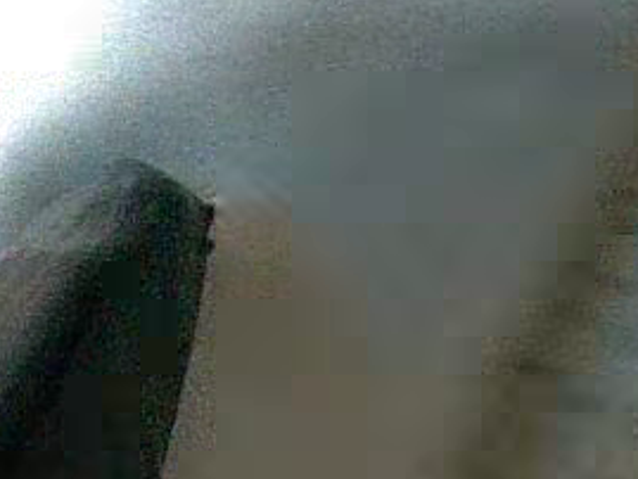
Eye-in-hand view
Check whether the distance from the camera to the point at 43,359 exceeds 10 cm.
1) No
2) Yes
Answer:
1
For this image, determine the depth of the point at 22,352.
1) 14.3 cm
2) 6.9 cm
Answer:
2
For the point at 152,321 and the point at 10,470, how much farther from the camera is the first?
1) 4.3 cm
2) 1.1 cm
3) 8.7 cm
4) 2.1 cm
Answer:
4
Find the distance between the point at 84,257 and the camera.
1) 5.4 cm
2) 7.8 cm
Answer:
2
